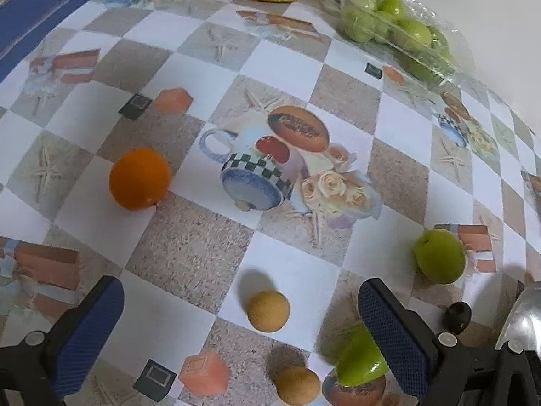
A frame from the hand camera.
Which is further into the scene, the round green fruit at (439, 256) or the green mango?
That would be the round green fruit.

